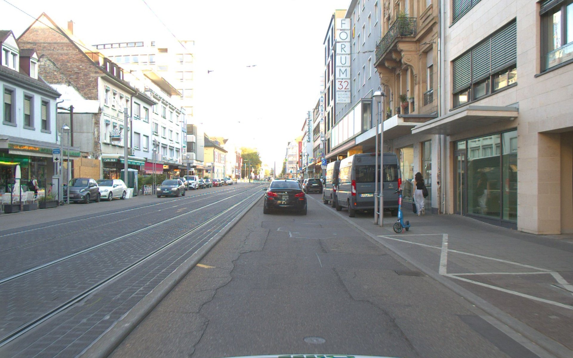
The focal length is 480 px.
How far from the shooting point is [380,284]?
288 inches

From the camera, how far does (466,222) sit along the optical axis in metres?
16.8

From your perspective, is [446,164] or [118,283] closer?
[118,283]

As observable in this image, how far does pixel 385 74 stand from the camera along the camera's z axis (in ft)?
93.2

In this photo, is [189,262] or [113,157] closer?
[189,262]

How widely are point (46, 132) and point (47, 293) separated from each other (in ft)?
102

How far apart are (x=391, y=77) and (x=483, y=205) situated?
11463 millimetres

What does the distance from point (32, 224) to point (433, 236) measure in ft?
44.1

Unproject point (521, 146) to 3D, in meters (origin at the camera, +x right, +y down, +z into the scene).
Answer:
(6.54, -0.80, 13.70)

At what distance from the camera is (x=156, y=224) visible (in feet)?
52.0

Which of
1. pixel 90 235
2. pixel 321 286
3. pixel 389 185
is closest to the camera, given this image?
pixel 321 286

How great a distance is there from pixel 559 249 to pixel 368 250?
3996 mm

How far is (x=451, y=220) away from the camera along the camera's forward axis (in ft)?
55.2

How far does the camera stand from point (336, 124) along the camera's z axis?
50.5 m

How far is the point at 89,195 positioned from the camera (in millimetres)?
30115

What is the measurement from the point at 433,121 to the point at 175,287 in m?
12.6

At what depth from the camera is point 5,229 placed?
1539cm

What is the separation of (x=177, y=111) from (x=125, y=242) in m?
67.8

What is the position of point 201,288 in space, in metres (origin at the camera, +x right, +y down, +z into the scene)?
(-1.25, 1.50, 6.73)

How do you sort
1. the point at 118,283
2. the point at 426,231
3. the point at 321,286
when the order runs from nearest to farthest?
the point at 118,283 → the point at 321,286 → the point at 426,231

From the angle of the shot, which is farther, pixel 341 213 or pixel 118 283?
pixel 341 213

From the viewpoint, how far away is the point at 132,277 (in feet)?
23.3

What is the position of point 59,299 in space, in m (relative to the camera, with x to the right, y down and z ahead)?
(-2.83, 1.44, 5.89)
